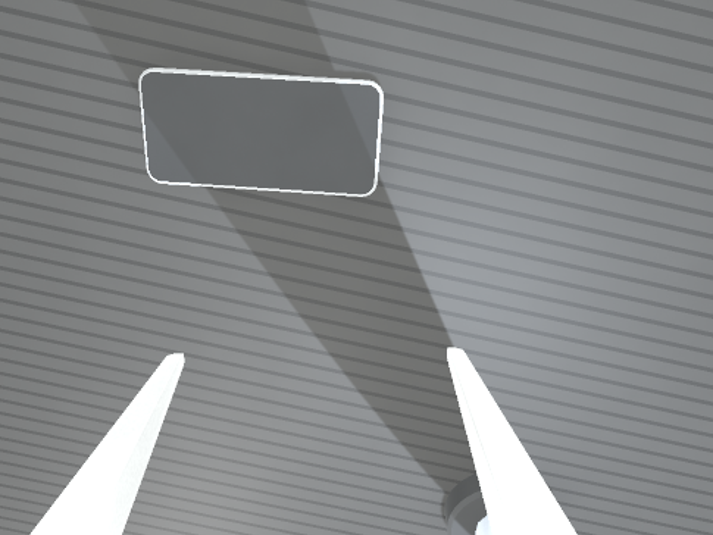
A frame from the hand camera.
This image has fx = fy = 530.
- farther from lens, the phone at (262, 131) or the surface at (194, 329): the surface at (194, 329)
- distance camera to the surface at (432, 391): 404 millimetres
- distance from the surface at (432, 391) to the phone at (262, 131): 227 millimetres
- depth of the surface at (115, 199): 348 millimetres
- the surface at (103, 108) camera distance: 322 millimetres
